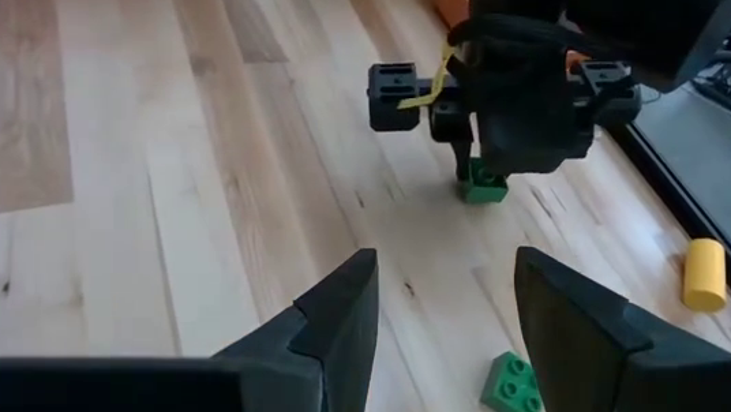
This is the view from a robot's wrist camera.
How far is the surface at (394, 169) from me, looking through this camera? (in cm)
36.5 cm
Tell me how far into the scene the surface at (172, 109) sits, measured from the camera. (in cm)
34.7 cm
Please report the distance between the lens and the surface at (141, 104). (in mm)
342 mm
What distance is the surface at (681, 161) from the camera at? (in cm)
197.0 cm
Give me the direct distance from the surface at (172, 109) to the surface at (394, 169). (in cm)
17.8 cm
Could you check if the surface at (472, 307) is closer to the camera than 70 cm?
Yes
